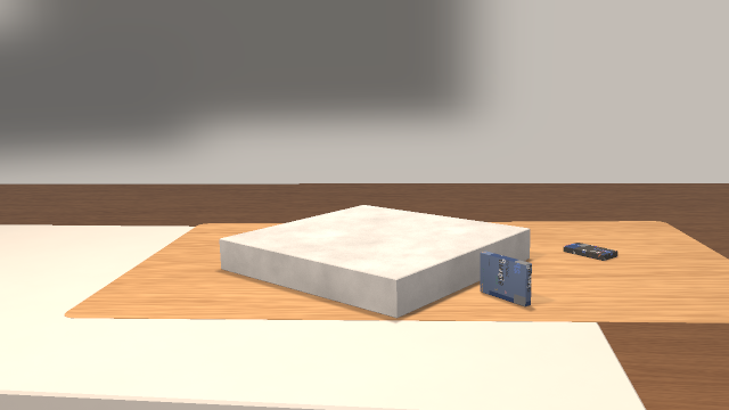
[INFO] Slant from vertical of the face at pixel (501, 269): 0 degrees
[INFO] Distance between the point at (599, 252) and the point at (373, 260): 28.0 centimetres
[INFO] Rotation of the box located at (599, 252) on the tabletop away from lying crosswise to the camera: 53 degrees
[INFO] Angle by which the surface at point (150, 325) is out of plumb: 90 degrees
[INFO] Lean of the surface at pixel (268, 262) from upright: 0 degrees
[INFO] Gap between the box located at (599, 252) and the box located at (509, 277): 17.4 centimetres
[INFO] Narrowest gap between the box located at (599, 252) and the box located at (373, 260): 5.3 centimetres
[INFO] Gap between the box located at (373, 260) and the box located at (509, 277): 1.8 centimetres
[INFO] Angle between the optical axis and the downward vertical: 79 degrees
